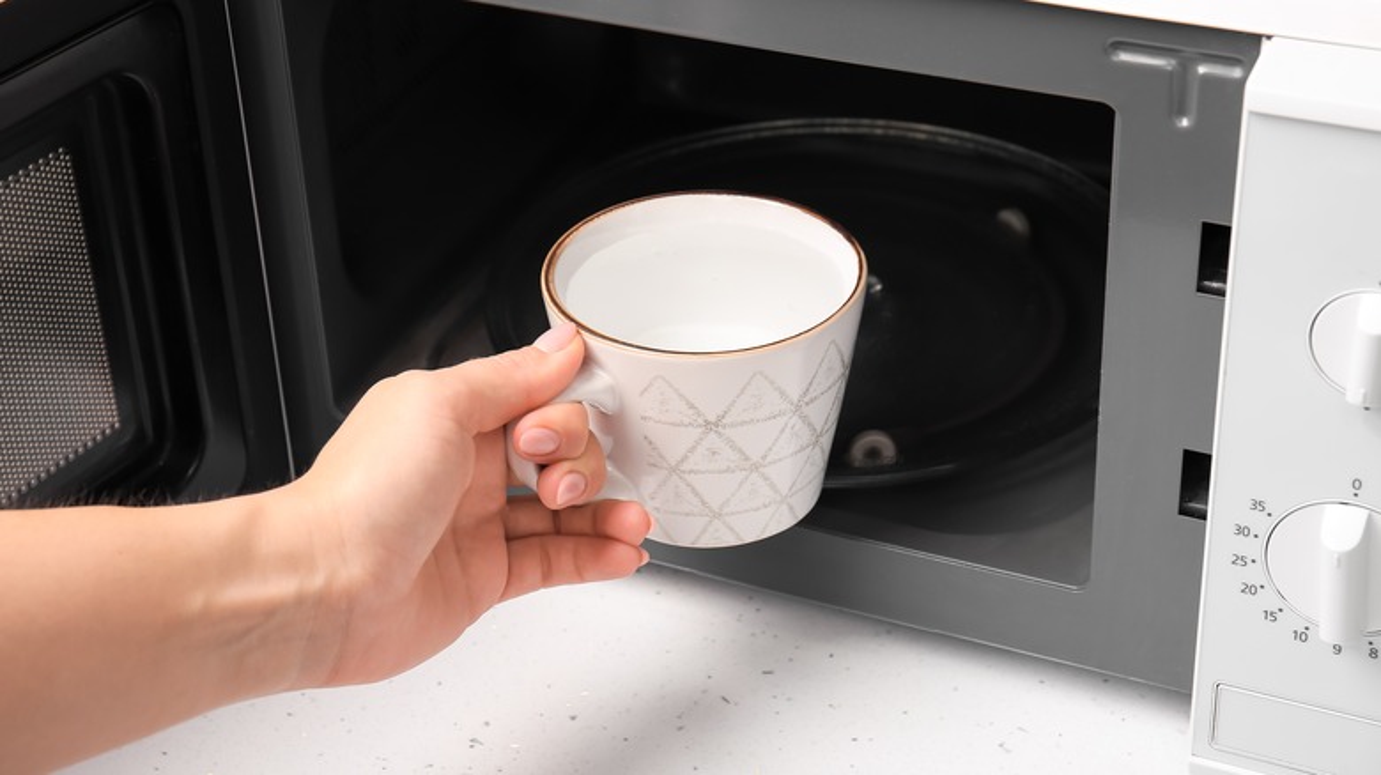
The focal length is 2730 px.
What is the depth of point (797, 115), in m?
1.141
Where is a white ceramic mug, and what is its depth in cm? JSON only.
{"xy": [710, 354], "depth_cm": 81.6}
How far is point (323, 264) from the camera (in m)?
0.938
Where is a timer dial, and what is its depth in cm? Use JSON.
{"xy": [1330, 567], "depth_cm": 75.8}
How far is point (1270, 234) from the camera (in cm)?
73.5
